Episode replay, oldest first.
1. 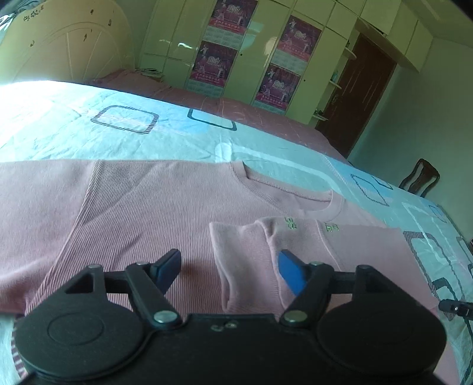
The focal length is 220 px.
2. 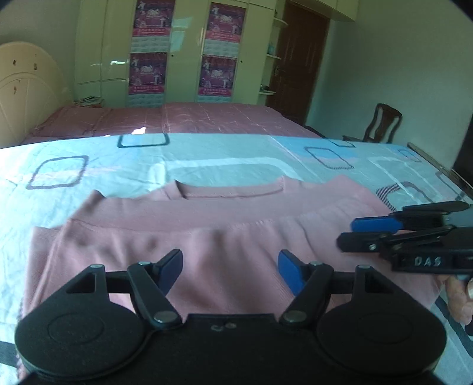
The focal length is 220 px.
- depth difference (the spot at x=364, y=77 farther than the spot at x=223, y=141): 70 inches
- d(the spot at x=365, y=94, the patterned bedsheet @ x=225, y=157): 116 inches
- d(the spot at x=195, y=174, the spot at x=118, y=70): 88 inches
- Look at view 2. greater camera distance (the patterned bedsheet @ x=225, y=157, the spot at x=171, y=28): the spot at x=171, y=28
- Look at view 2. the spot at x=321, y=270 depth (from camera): 4 inches
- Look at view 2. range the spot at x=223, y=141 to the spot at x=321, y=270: 16 inches
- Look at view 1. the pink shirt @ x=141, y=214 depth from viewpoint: 8 inches
